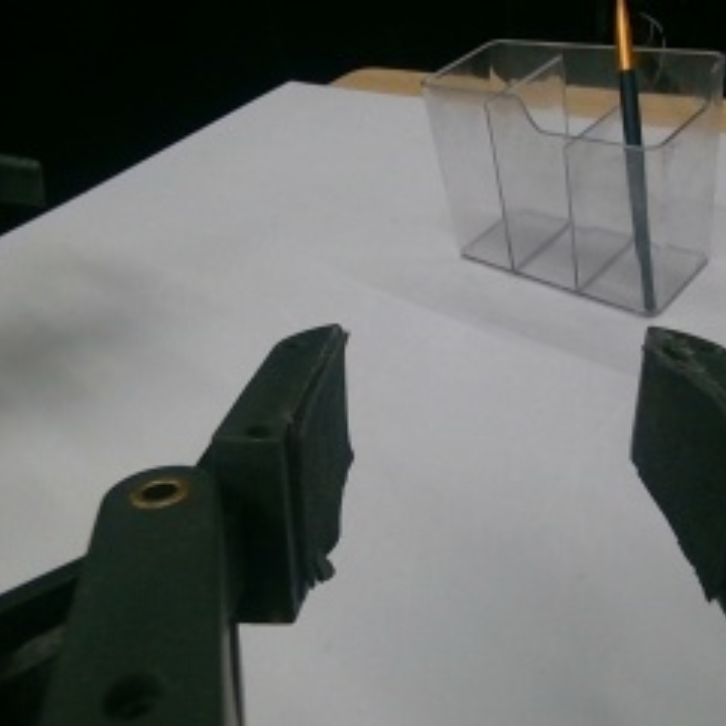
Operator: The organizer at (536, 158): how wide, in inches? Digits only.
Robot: 5.1
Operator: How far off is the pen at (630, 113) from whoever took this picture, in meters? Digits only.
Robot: 0.294
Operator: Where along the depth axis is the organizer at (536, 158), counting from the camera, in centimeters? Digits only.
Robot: 29.5
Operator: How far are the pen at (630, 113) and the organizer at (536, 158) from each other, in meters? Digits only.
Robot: 0.047
